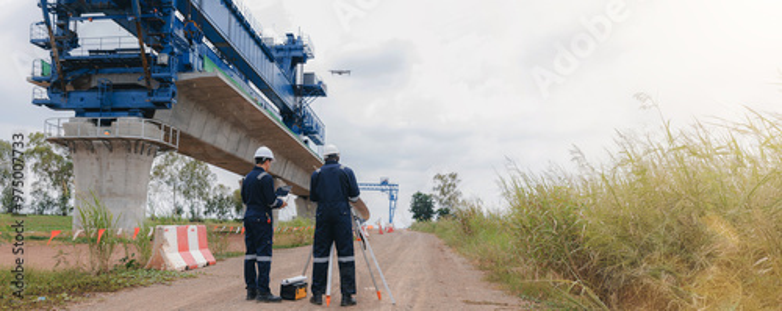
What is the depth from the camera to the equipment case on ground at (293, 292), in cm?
716.0
